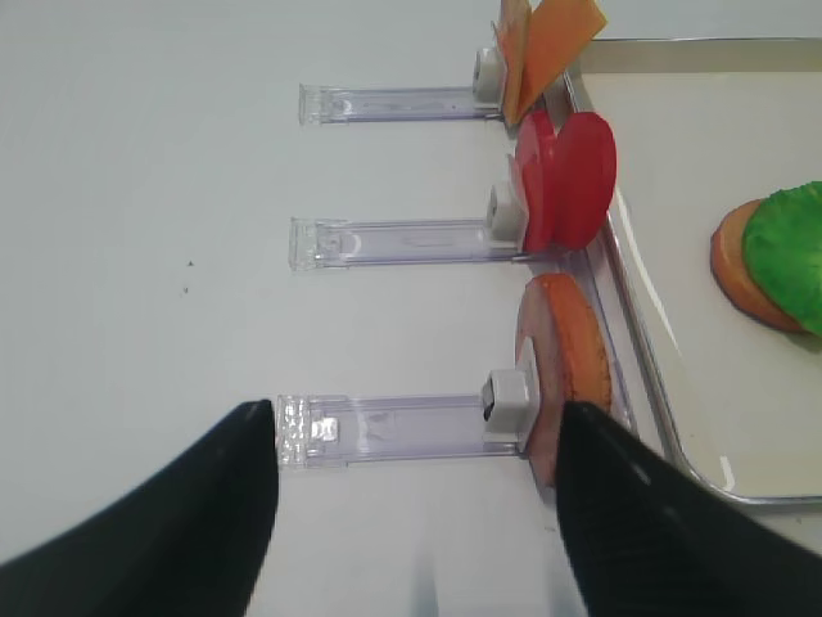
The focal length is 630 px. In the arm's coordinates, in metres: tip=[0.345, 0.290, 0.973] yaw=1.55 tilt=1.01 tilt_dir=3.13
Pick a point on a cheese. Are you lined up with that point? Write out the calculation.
Cheese: pixel (545, 46)
Where the gripper would land if it went straight down: (422, 612)
Offset right in the picture: about 0.094 m
Offset up in the picture: about 0.341 m
Picture right, in the arm's axes = (cos(yaw), sin(yaw)) = (cos(1.55), sin(1.55)) = (0.021, 1.000)
Picture up, in the arm's axes = (-sin(yaw), cos(yaw)) = (-1.000, 0.021)
Move = offset right * picture right + offset up * picture up = 0.094 * (0.021, 1.000) + 0.341 * (-1.000, 0.021) = (-0.339, 0.101) m
Target = tip + move = (0.345, 0.290) + (-0.339, 0.101) = (0.006, 0.391) m
Distance to move = sqrt((-0.339)^2 + 0.101^2) = 0.354 m
Lined up (within 0.02 m)? 0.354 >= 0.02, so no
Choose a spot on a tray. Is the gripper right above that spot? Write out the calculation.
Tray: pixel (668, 426)
Where the gripper would land if it went straight down: (422, 612)
Offset right in the picture: about 0.132 m
Offset up in the picture: about 0.086 m
Picture right, in the arm's axes = (cos(yaw), sin(yaw)) = (cos(1.55), sin(1.55)) = (0.021, 1.000)
Picture up, in the arm's axes = (-sin(yaw), cos(yaw)) = (-1.000, 0.021)
Move = offset right * picture right + offset up * picture up = 0.132 * (0.021, 1.000) + 0.086 * (-1.000, 0.021) = (-0.083, 0.134) m
Target = tip + move = (0.345, 0.290) + (-0.083, 0.134) = (0.262, 0.424) m
Distance to move = sqrt((-0.083)^2 + 0.134^2) = 0.158 m
Lined up (within 0.02 m)? 0.158 >= 0.02, so no
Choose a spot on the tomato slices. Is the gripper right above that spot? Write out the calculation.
Tomato slices: pixel (564, 180)
Where the gripper would land if it went straight down: (422, 612)
Offset right in the picture: about 0.084 m
Offset up in the picture: about 0.203 m
Picture right, in the arm's axes = (cos(yaw), sin(yaw)) = (cos(1.55), sin(1.55)) = (0.021, 1.000)
Picture up, in the arm's axes = (-sin(yaw), cos(yaw)) = (-1.000, 0.021)
Move = offset right * picture right + offset up * picture up = 0.084 * (0.021, 1.000) + 0.203 * (-1.000, 0.021) = (-0.201, 0.088) m
Target = tip + move = (0.345, 0.290) + (-0.201, 0.088) = (0.144, 0.378) m
Distance to move = sqrt((-0.201)^2 + 0.088^2) = 0.219 m
Lined up (within 0.02 m)? 0.219 >= 0.02, so no
